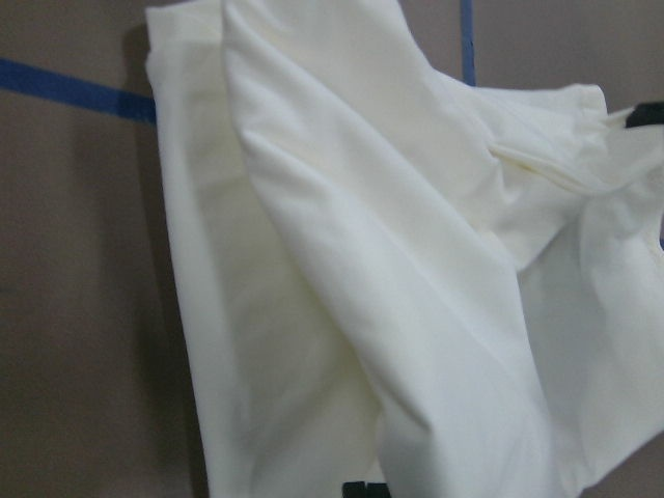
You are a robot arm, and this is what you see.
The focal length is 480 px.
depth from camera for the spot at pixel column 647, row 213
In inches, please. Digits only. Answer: 11.1
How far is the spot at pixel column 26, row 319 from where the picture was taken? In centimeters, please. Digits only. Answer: 14.1
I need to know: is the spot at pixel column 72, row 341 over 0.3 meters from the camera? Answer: no
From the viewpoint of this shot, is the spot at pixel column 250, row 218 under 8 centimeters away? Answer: no
